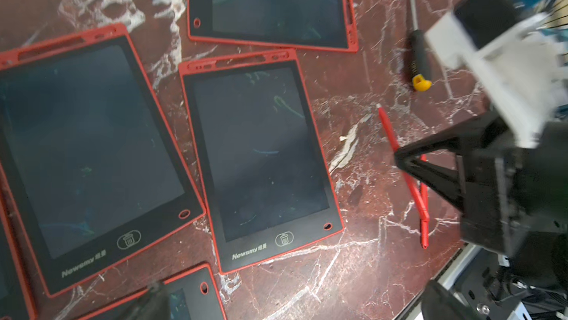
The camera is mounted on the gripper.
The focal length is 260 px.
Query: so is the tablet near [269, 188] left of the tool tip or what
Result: yes
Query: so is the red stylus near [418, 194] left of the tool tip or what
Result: no
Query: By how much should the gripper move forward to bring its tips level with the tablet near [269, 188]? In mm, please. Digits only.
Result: 176
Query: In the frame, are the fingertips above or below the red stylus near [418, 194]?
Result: below
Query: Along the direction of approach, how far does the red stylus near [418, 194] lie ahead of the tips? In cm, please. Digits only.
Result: 20.5
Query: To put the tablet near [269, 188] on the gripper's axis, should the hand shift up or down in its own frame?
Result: down
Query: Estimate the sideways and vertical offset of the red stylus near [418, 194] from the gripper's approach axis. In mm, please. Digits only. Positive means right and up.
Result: 159, -112
